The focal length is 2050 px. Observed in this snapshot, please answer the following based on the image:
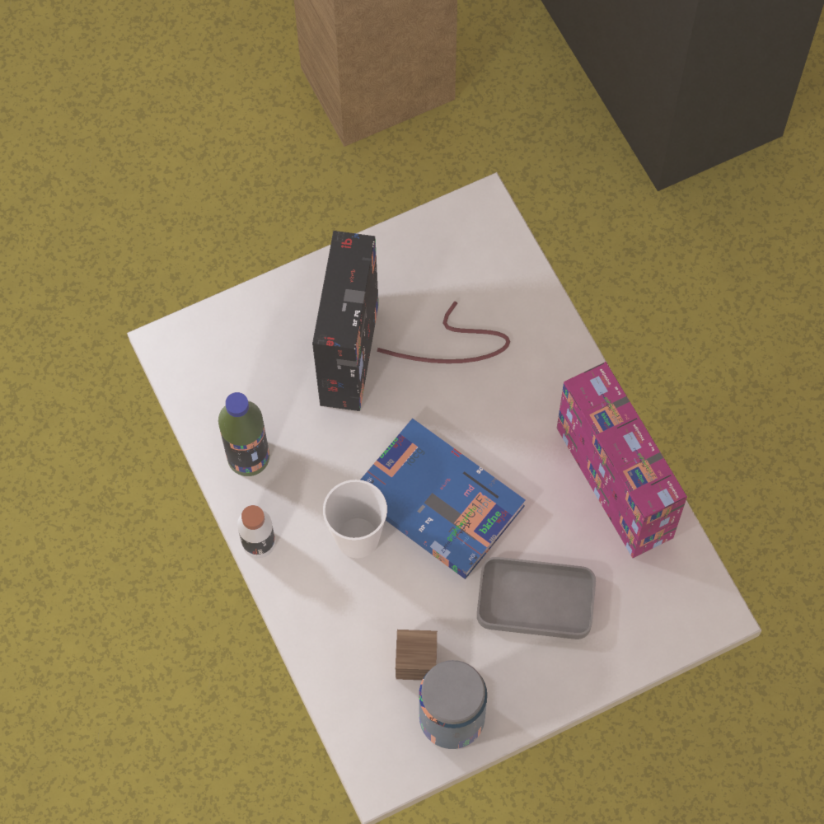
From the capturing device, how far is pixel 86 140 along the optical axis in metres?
4.094

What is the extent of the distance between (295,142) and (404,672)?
1.676m

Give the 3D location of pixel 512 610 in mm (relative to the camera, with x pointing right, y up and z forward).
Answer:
(134, -267, 2744)

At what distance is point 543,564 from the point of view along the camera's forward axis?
275.3 cm

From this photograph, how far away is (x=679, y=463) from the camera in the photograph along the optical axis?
3.816 meters

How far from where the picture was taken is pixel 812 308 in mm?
3939

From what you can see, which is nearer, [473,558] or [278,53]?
[473,558]

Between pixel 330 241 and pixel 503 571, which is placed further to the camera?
pixel 330 241

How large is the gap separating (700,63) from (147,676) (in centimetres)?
147.3

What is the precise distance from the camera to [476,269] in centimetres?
294.7

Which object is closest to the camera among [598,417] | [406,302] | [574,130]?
[598,417]

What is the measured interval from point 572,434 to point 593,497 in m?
0.096

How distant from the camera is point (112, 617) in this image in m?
3.707

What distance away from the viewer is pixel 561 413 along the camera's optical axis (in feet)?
9.141

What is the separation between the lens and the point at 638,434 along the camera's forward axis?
8.759 feet

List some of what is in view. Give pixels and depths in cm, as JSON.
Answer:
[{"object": "tray", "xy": [536, 597], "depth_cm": 275.1}, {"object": "book", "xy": [442, 498], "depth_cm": 278.5}]

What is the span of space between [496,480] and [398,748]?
1.277ft

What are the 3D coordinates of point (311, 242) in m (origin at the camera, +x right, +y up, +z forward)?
(-0.196, 0.331, 4.001)
